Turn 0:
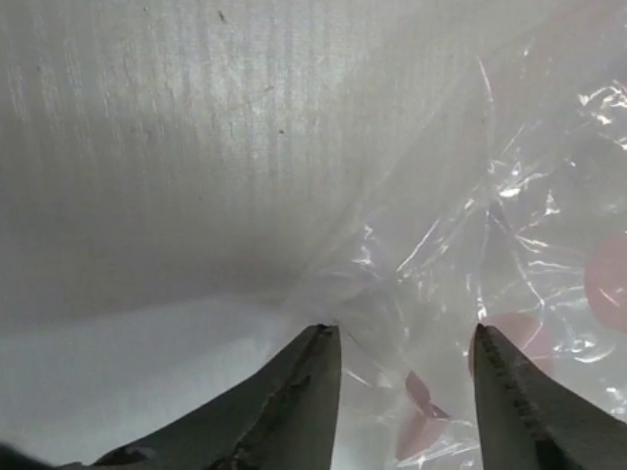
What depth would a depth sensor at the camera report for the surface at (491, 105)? 15.9 cm.
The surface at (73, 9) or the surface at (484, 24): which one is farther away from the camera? The surface at (484, 24).
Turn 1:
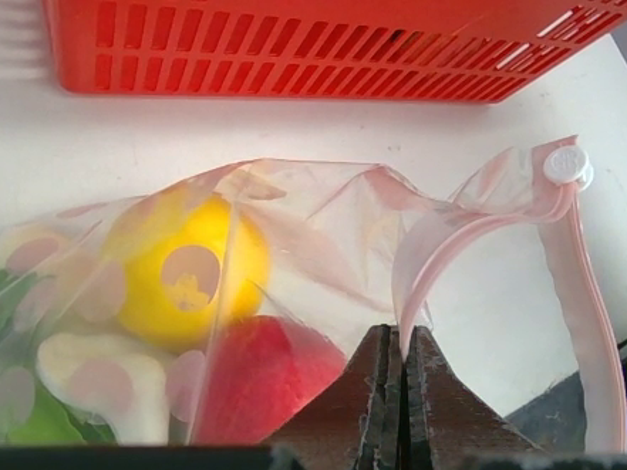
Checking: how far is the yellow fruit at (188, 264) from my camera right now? 30.4 cm.
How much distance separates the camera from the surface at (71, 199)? 40.4 cm.
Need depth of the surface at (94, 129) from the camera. 42.7 cm.
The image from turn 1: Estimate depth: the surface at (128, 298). 29.7 cm.
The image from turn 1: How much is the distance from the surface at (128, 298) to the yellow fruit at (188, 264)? 3.0 cm.
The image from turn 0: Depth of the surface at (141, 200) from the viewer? 14.7 cm.
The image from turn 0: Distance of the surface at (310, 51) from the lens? 15.2 cm.
